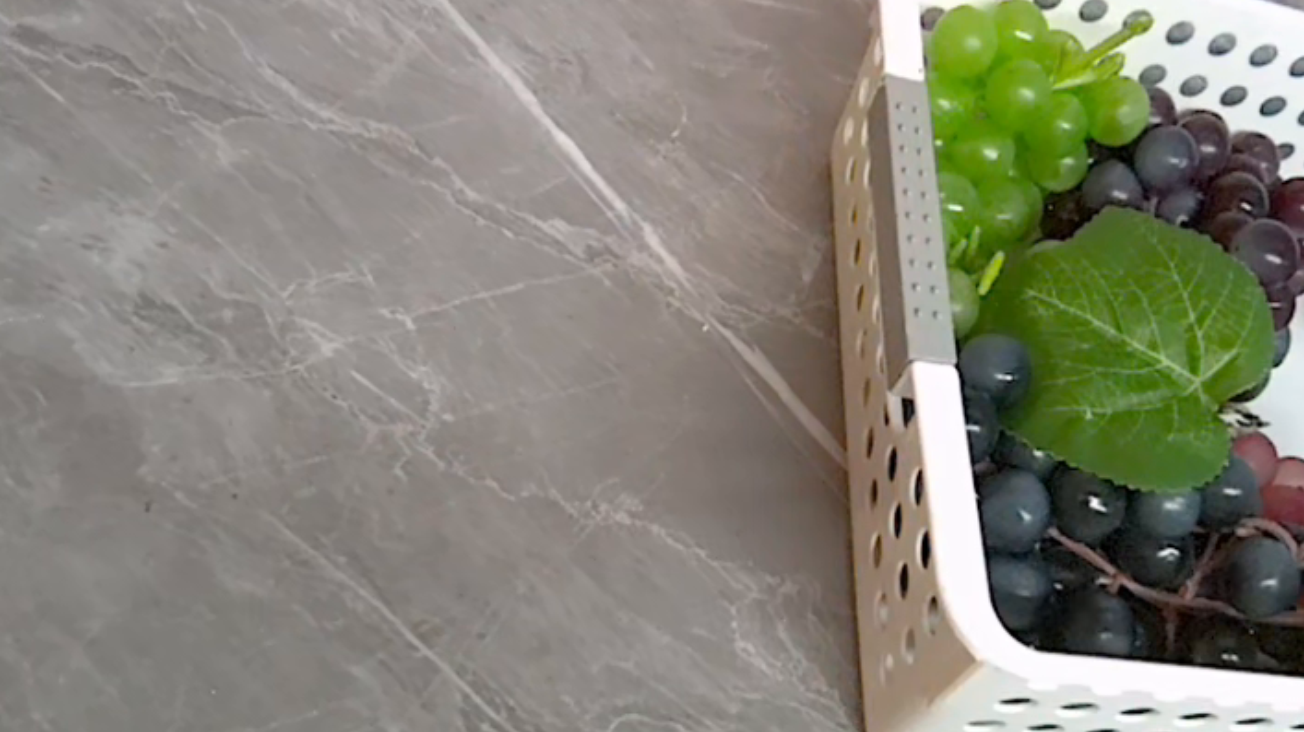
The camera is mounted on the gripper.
Tell me the distance between the camera and the green leaf located at 1138,312. Use a full sentence.
Answer:
From the viewpoint of this photo, the green leaf located at 1138,312 is 12.3 inches away.
Not the length, the width: how wide is the green leaf located at 1138,312? Use a full sentence.
Answer:
A gripper closing on the green leaf located at 1138,312 needs an opening of about 2.5 inches.
